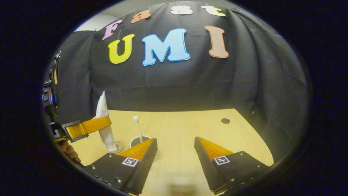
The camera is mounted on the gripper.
Question: Which is farther out, the white toothbrush at [140, 136] or the point at [202, 97]?
Answer: My answer is the point at [202, 97].

Question: Tell me whether the point at [113, 88] is closer to the camera than the point at [168, 47].
Answer: No

Question: Range to the point at [108, 64], in centimeters?
Answer: It's 63.3 cm away.

Question: Give me the range from the camera to the point at [239, 66]. (Unit: centimeters)
Answer: Maybe 46.7 cm.

Question: What depth does the camera see the point at [188, 69] at, in centimeters?
Answer: It's about 54.0 cm away.

Question: In this picture, how far from the camera is the point at [137, 115], in centimeters?
Answer: The point at [137, 115] sits about 55.9 cm away.

